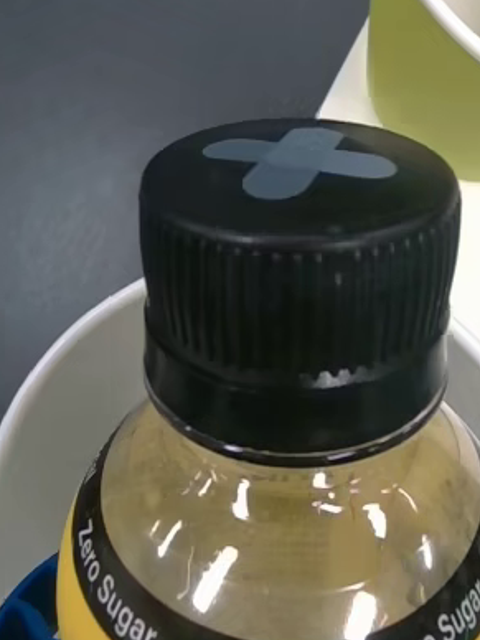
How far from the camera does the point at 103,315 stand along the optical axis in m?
0.235

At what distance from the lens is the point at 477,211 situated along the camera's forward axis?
0.446 metres

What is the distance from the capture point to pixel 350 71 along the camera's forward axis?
0.455 metres

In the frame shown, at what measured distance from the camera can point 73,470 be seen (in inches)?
11.36

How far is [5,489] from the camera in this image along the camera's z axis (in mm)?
242

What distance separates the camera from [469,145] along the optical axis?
13.60 inches

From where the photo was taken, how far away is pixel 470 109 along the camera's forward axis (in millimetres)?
282

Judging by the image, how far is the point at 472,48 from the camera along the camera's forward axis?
22.3cm

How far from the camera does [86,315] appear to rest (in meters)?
0.235
